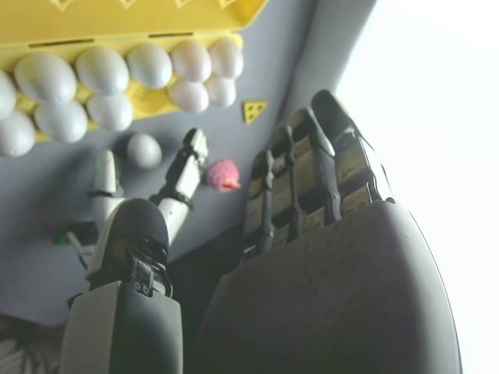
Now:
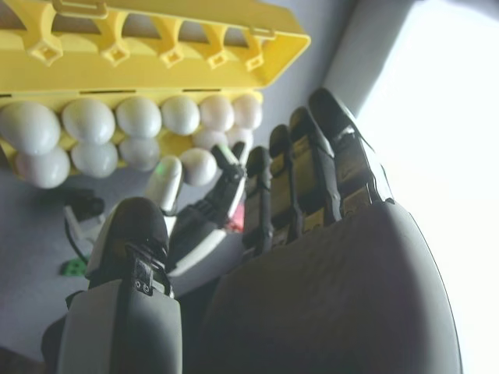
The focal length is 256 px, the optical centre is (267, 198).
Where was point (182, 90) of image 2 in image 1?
[148, 36]
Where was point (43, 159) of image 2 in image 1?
[3, 125]
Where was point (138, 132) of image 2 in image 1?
[104, 88]
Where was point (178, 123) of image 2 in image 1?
[148, 76]
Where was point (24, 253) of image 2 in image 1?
[10, 224]
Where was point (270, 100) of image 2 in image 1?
[251, 44]
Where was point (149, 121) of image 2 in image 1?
[115, 75]
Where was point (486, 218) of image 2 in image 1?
[478, 165]
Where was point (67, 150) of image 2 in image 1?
[29, 114]
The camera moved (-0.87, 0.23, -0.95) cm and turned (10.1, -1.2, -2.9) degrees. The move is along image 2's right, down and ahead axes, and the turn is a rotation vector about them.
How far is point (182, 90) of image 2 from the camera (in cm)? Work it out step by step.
Match in image 1: (148, 36)
Lens distortion: small
Without the rotation = (148, 36) rotated by (-10.1, 1.2, 2.9) degrees = (171, 90)
Parallax in x = 171 - 182 = -11 px
Pixels from centre = 171 - 267 = -96 px
Depth = (focal length * move right - pixels from centre * move ahead) / parallax = (256 * (-0.87) - (-96) * (-0.95)) / (-11) = (-222.72 - 91.2) / (-11) = -313.92 / (-11) = 28.5 cm
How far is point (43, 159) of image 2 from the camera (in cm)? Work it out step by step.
Match in image 1: (3, 125)
Lens distortion: too large to triangulate
Depth by eye ≈ 22.5 cm
